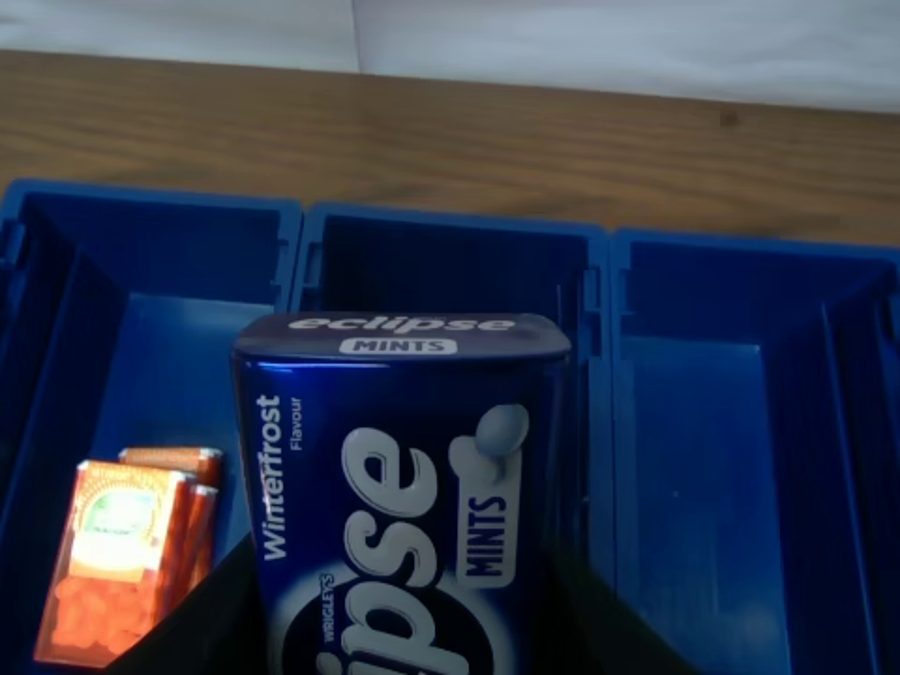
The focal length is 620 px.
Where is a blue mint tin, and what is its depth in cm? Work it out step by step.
Location: (390, 497)
Opposite edges: (250, 494), (550, 494)
Size in pixels = 550 - 250 = 300 px
Physical size ≈ 3.5 cm
Depth = focal length × physical size / size in pixels = 620 × 3.5 / 300 = 7.2 cm
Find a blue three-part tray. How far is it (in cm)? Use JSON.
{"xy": [297, 237], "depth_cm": 19.5}
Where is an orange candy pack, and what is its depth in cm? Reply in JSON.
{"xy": [126, 552], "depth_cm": 19.7}
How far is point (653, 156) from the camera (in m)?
0.31
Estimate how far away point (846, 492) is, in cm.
20.6
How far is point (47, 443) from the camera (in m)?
0.22
